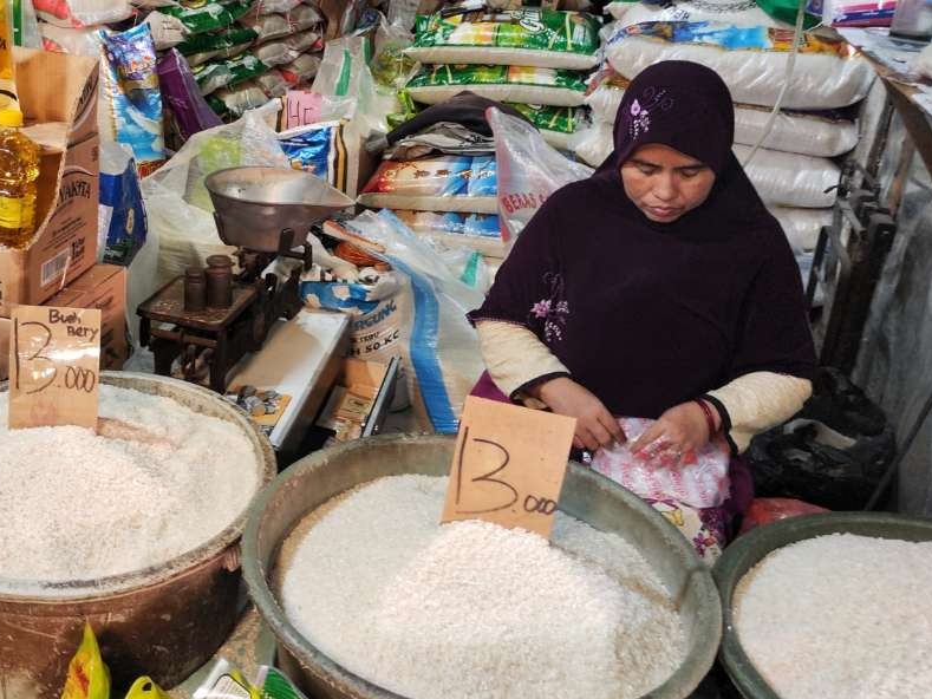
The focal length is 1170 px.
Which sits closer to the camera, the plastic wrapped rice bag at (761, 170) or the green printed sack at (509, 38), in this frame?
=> The plastic wrapped rice bag
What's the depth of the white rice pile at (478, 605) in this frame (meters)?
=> 1.253 m
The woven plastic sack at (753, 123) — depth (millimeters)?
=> 2441 mm
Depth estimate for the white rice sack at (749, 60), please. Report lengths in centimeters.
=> 236.1 cm
